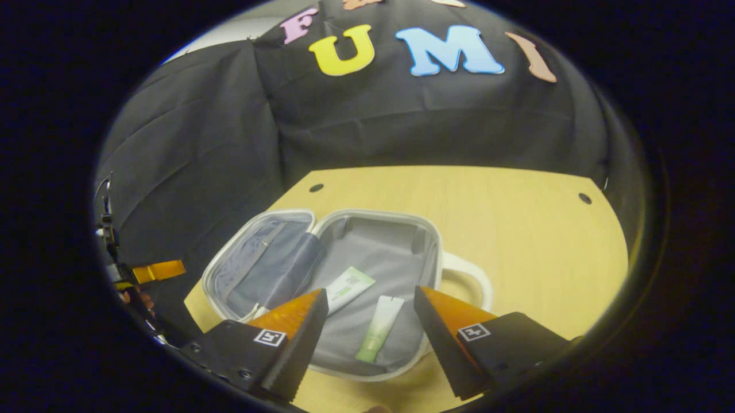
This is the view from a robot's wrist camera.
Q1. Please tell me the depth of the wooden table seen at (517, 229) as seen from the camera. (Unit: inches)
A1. Roughly 11.0 inches

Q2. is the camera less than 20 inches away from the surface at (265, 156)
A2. Nope

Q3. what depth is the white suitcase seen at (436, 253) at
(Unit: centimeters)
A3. Roughly 23.3 centimeters

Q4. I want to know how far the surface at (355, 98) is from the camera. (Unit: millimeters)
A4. Roughly 634 millimeters

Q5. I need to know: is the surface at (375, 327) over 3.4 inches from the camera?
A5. Yep

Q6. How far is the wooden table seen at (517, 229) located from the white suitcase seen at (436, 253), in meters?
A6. Roughly 0.214 meters

